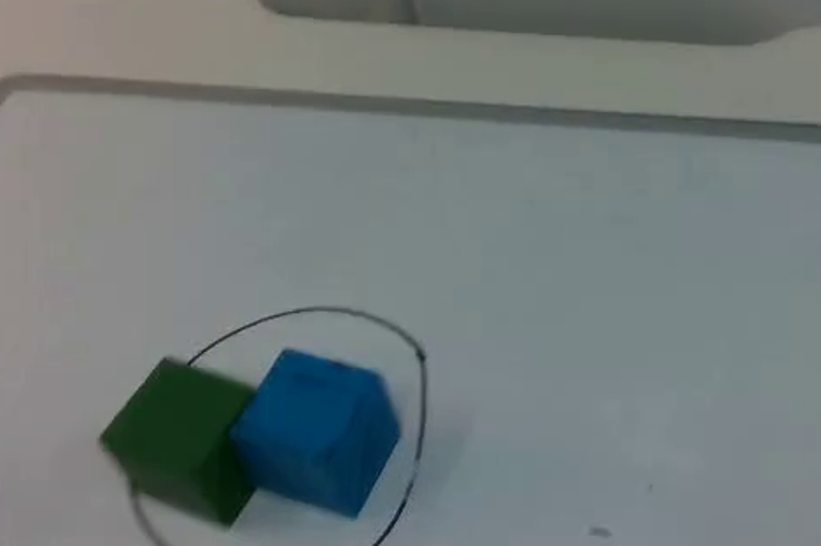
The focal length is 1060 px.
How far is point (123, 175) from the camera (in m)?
0.654
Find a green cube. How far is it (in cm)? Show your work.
Position in the image: (168, 438)
Endpoints: (162, 499), (212, 376)
Apparent size = √((212 − 162)² + (499 − 376)²) = 133 px
Physical size ≈ 5.9 cm
Depth = focal length × physical size ÷ apparent size = 1060 × 5.9 ÷ 133 = 47.0 cm
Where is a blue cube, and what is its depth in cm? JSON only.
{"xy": [317, 434], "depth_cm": 43.7}
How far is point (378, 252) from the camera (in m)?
0.580
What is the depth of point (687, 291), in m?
0.537
